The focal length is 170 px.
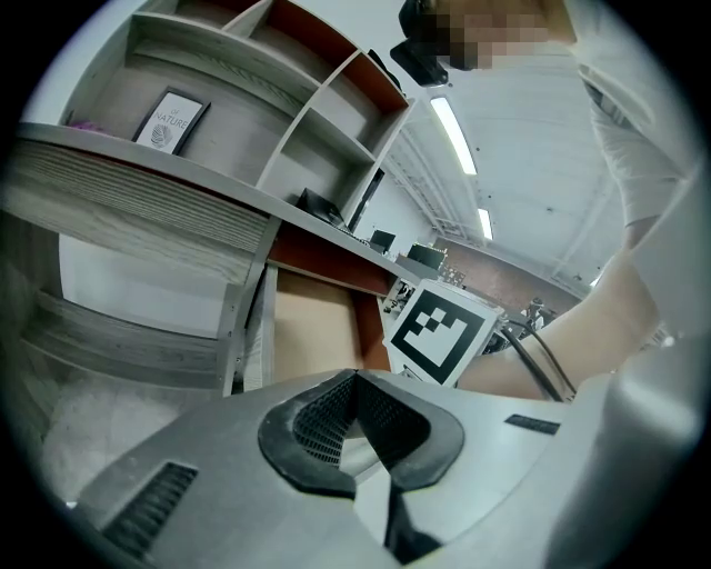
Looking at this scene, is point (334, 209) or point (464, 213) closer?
point (334, 209)

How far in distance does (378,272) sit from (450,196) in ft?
13.653

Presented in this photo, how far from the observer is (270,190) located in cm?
44.3

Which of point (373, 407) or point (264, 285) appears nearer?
point (373, 407)

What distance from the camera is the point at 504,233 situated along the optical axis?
3.195m

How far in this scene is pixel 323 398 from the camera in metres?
0.075

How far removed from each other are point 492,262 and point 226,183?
18.742ft

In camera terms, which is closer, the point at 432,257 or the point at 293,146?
the point at 293,146

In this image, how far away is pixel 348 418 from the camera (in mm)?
92

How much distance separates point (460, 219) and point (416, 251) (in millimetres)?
2515

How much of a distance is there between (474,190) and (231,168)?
3.760m

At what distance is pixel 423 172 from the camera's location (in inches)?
108.15

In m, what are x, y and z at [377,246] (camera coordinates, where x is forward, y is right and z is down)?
(3.211, 0.482, -0.751)

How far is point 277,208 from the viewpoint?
10.1 cm

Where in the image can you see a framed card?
(170, 121)

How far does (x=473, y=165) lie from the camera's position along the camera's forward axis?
1613mm

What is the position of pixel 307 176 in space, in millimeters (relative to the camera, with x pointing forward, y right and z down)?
(481, -148, -353)

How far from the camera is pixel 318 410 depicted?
0.071 meters
